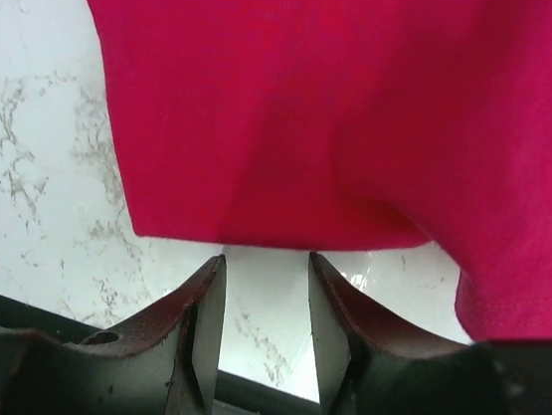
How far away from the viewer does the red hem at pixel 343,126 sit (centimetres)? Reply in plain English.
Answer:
Roughly 13.1 cm.
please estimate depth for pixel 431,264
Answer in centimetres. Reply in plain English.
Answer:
The depth is 14.8 cm.
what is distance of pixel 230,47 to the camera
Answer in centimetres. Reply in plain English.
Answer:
Close to 12.4 cm.
